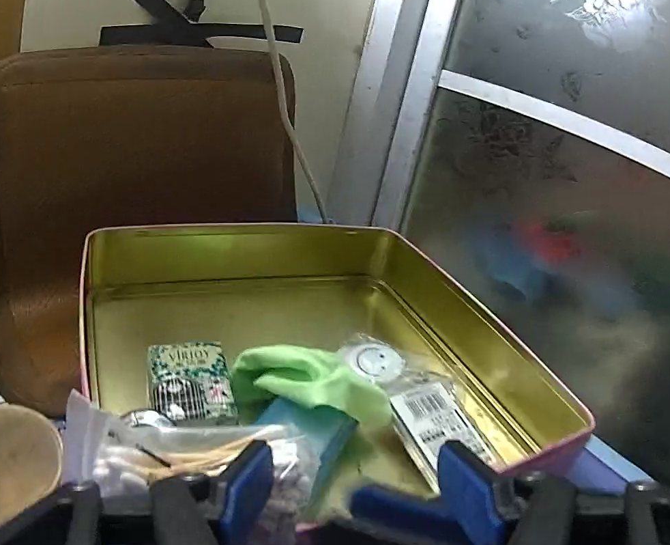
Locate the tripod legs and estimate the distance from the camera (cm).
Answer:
can't see any tripod legs
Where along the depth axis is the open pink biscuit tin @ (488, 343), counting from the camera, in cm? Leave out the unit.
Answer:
38.4
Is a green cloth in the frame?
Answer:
yes
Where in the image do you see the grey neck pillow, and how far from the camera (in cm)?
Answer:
can't see any grey neck pillow
